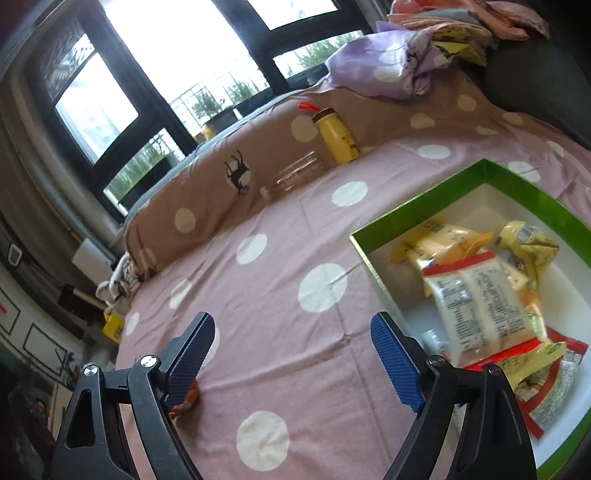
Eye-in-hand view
Q: Which object, the yellow bottle near column 338, row 139 or the orange-yellow packet near column 440, row 244, has more distance to the camera? Return JSON.
A: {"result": "yellow bottle"}
Q: Next: point column 253, row 101 or the green box near column 417, row 207, which is closer to the camera? Return JSON.
A: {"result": "green box near column 417, row 207"}
Q: How far from the camera would you say point column 216, row 137 is? (Unit: centimetres) No need to be exact. Return JSON.
A: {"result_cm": 60}
Q: Camera distance of point column 376, row 148? (Unit: centimetres) No need to be exact. Return JSON.
A: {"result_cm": 46}
Q: Identify the one closer to the camera: point column 212, row 261 or point column 251, row 216. Return JSON.
A: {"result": "point column 212, row 261"}
